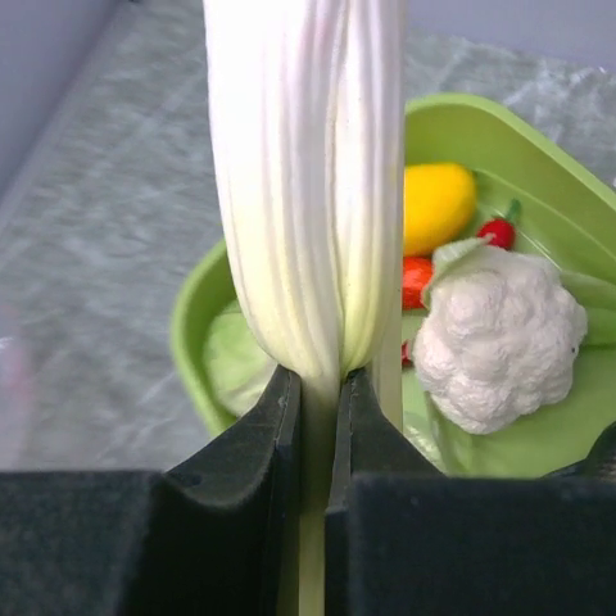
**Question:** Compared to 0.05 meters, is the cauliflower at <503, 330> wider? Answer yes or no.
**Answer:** yes

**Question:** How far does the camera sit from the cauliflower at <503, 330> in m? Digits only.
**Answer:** 0.30

